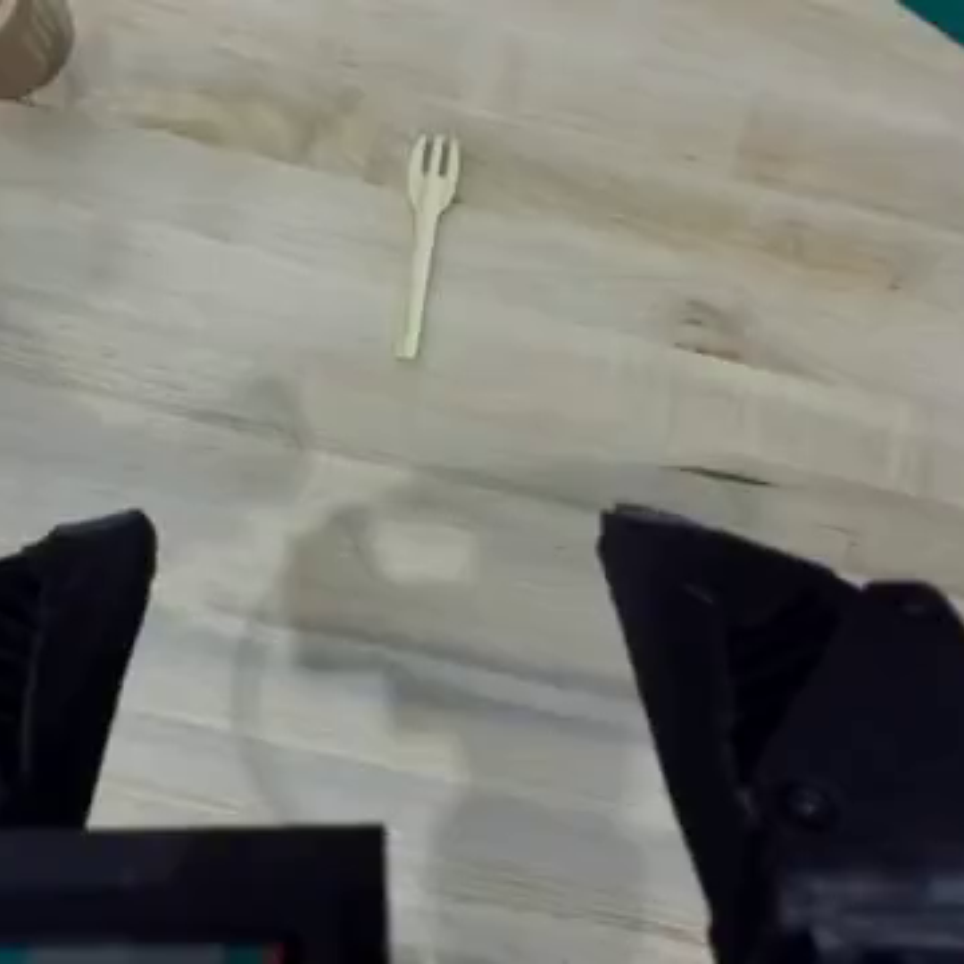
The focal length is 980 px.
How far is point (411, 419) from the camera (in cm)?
49.0
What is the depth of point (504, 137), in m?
0.495
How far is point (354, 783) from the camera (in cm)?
48.6
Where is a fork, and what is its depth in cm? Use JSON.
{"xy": [432, 162], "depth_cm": 49.0}
